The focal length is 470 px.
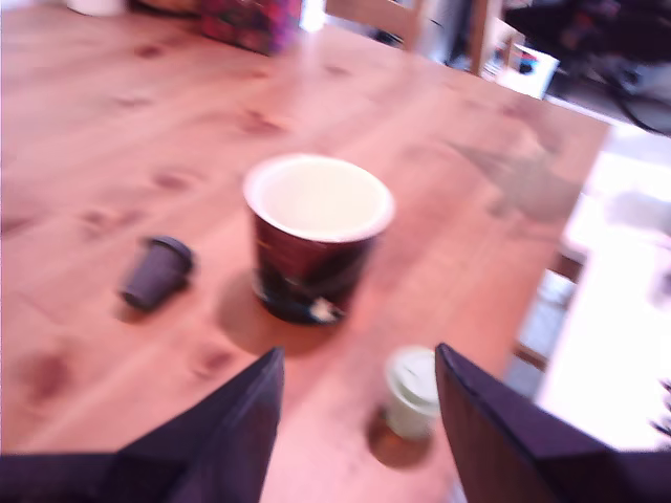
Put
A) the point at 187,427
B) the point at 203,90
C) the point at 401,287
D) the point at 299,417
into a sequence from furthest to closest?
the point at 203,90, the point at 401,287, the point at 299,417, the point at 187,427

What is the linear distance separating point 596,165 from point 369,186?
0.353 metres

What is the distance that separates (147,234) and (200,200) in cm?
5.5

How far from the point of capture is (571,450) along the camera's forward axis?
74 millimetres

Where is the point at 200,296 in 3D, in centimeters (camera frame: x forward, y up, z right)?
(30.4, -2.6, -8.8)

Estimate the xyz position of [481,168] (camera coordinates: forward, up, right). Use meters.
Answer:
(0.483, 0.090, 0.146)

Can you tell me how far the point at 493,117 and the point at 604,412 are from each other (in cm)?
41.0

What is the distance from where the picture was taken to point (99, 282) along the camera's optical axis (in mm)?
301

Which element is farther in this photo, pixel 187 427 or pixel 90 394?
pixel 90 394

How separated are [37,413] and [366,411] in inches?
6.52

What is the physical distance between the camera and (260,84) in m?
0.559

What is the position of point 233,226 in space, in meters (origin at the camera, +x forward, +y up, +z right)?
(0.360, 0.022, -0.080)

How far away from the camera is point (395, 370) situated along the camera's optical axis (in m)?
0.234

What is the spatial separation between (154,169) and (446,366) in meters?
0.353

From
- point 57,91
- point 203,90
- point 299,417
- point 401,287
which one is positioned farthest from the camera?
point 203,90

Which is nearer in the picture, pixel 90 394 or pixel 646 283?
pixel 90 394

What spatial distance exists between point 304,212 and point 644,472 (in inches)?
10.89

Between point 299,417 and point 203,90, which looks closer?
point 299,417

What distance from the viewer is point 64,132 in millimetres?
422

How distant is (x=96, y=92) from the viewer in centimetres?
48.5

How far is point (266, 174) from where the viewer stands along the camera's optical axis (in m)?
0.282

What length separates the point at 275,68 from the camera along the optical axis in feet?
1.970

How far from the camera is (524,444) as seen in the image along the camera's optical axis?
0.077 metres
